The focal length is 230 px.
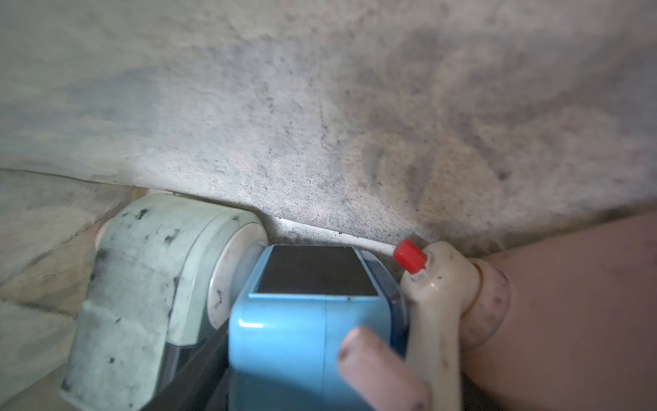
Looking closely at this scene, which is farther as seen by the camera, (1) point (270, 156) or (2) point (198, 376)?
(1) point (270, 156)

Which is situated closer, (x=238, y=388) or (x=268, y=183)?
(x=238, y=388)

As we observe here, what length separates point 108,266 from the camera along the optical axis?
0.100 m

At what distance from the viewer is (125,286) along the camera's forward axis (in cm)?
9.5

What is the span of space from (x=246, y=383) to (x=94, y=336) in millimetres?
78

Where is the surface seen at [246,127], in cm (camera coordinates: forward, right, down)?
(6.9, -2.3, -2.1)

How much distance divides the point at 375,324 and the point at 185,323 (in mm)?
70

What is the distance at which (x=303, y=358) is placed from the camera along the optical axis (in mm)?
67

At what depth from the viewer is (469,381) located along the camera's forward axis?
0.230 feet

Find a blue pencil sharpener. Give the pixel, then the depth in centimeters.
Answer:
(284, 334), 6.7 centimeters

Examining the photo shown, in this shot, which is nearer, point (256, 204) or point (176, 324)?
point (176, 324)

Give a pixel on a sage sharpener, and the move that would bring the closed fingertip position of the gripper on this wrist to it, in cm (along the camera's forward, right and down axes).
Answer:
(142, 285), offset (-0.2, -7.4, -1.9)

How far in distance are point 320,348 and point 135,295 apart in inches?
3.14

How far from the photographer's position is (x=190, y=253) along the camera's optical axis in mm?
92

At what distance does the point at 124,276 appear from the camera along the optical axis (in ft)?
0.316

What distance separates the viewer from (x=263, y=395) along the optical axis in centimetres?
6.6

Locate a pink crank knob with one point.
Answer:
(376,363)

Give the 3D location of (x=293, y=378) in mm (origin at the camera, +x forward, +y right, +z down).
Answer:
(66, -9, 48)

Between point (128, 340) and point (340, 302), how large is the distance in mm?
86

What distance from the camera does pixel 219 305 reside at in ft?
0.315
